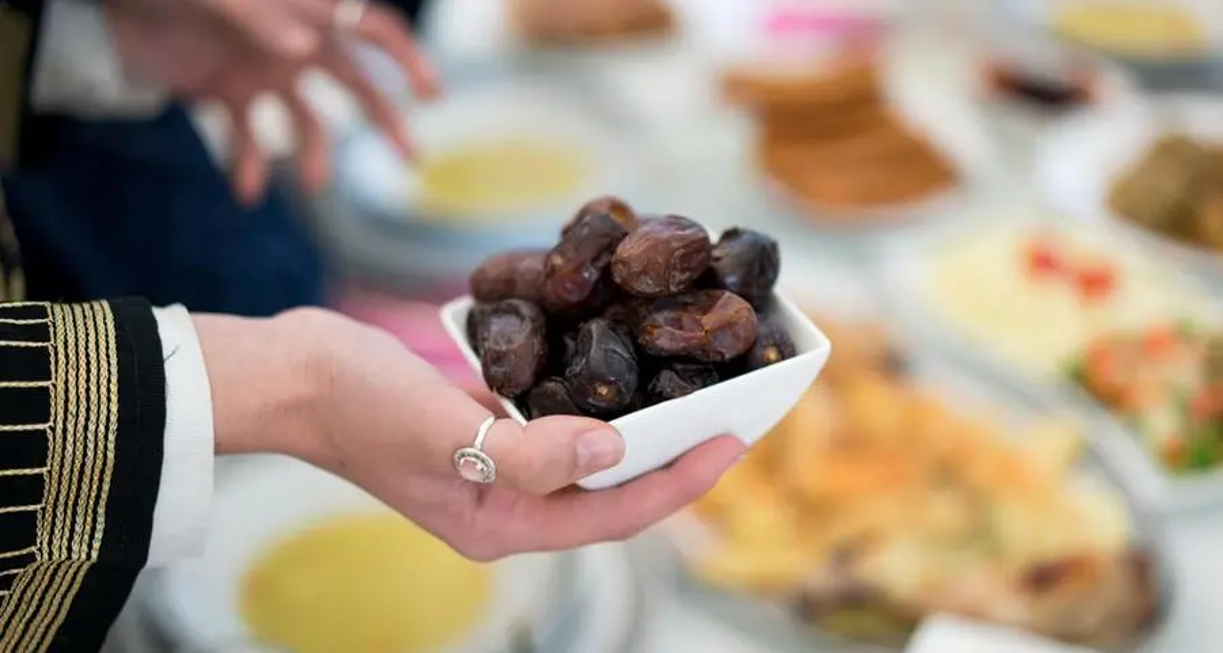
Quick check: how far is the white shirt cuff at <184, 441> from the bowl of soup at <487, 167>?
Looks like 20.5 in.
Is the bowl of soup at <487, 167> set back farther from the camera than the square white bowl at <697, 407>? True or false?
True.
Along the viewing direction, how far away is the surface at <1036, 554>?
Somewhere near 30.9 in.
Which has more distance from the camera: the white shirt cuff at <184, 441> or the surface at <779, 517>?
The surface at <779, 517>.
